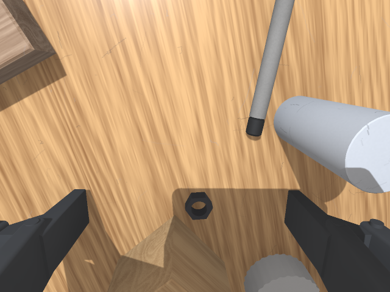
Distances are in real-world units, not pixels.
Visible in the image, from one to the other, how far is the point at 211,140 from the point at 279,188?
0.048 meters

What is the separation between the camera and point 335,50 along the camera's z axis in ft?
0.372

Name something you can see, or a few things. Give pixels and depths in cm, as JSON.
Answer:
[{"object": "pen", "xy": [269, 66], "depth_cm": 10.7}, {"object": "cylinder", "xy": [340, 138], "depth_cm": 7.1}, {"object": "nut", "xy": [202, 211], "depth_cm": 13.1}, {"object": "cap", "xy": [279, 276], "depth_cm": 13.1}]

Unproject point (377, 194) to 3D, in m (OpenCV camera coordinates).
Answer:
(0.105, 0.028, 0.138)

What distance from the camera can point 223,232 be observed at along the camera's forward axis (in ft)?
0.458

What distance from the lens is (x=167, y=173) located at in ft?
0.417

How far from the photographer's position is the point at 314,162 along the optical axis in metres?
0.130

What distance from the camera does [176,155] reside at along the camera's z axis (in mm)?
124

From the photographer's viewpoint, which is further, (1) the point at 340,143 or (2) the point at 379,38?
(2) the point at 379,38

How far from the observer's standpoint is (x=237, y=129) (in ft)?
0.401

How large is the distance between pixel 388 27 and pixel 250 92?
7.0cm

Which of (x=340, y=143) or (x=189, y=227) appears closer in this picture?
(x=340, y=143)

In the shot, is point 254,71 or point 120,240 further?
point 120,240

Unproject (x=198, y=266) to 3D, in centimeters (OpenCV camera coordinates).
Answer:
(0.2, 5.8, 11.5)

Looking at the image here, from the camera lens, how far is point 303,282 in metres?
0.132

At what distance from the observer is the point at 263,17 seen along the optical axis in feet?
0.354

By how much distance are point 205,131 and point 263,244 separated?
78mm

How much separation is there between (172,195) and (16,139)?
82 mm
